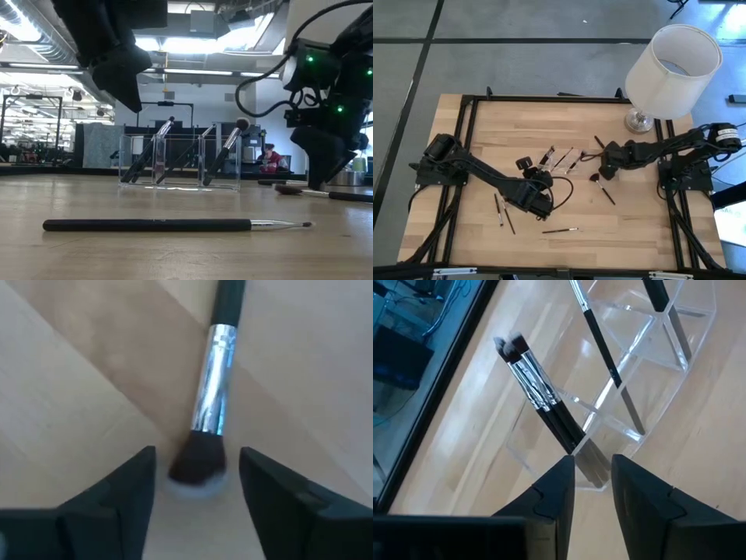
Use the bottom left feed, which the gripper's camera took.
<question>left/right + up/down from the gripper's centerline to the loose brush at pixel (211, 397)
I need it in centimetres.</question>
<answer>right 0, up 3</answer>
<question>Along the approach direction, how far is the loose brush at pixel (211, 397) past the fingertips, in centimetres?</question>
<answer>1</answer>
